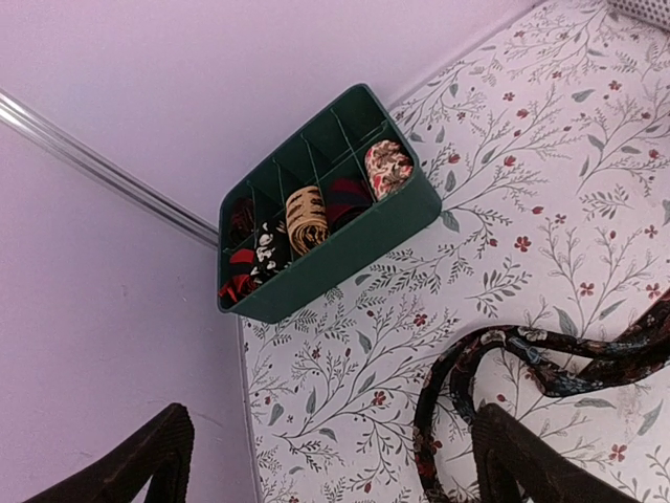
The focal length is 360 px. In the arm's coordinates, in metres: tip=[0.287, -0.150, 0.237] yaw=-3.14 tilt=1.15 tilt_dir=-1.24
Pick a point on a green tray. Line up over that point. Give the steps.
Green tray: pixel (345, 246)
Where the gripper would land: (498, 434)
Offset right in the picture ≈ -0.113 m
Offset up in the picture ≈ 0.204 m
Picture right, in the arm's axes = (cos(yaw), sin(yaw)) = (cos(-3.14), sin(-3.14)) = (-1.000, -0.002)
Picture up, in the arm's axes = (-sin(yaw), cos(yaw)) = (0.002, -1.000)
Move = offset right × picture right + offset up × picture up = -0.113 × (-1.000, -0.002) + 0.204 × (0.002, -1.000) = (0.113, -0.204) m
Target = tip + move = (0.287, -0.150) + (0.113, -0.204) = (0.400, -0.354) m
Distance to move = √(0.113² + (-0.204)²) = 0.233 m
Lined up already (within 0.02 m)? 0.233 ≥ 0.02, so no
